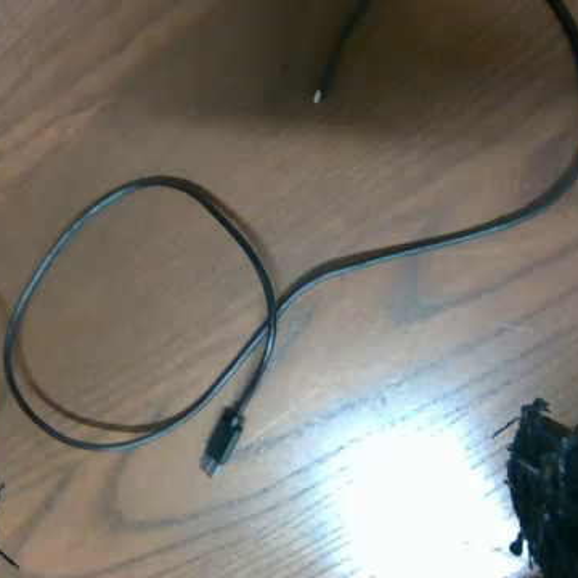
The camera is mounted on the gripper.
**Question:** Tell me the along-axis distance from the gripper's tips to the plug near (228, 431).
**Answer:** 17.9 centimeters

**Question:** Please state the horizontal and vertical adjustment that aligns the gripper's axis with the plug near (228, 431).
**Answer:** 0.4 centimeters to the left, 13.9 centimeters down

